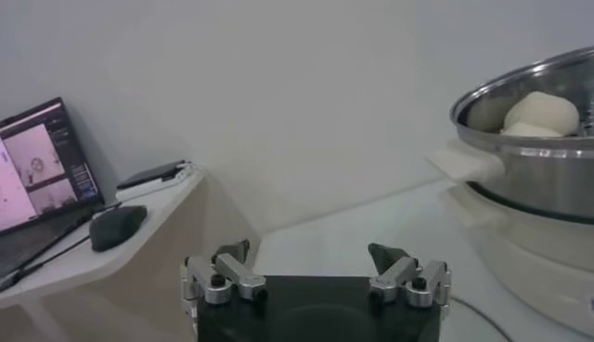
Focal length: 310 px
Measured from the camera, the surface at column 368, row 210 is 65 centimetres away.
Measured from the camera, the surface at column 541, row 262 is 30 centimetres away.
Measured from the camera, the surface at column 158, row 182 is 62 centimetres away.
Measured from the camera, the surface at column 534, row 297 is 33 centimetres away.
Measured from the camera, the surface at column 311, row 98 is 63 centimetres away.
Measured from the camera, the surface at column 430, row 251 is 48 centimetres away.
